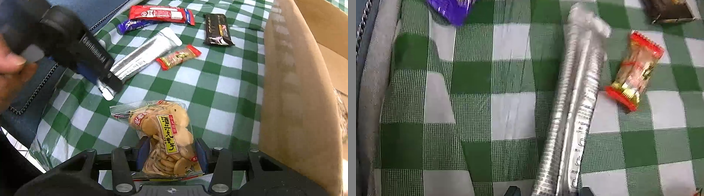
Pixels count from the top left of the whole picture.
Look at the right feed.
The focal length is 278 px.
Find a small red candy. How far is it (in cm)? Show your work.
Pixel: (635, 73)
Edges: (620, 65), (650, 79)
Apparent size = sqrt((650 - 620)^2 + (79 - 65)^2) = 33 px
True size: about 2.5 cm
Distance = focal length * true size / apparent size = 278 * 2.5 / 33 = 21.1 cm
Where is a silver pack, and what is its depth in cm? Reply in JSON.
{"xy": [573, 116], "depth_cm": 16.1}
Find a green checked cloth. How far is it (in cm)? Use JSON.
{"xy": [670, 138], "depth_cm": 20.5}
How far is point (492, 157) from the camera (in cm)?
17.8
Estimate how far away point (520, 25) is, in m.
0.206
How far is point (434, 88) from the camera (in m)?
0.157
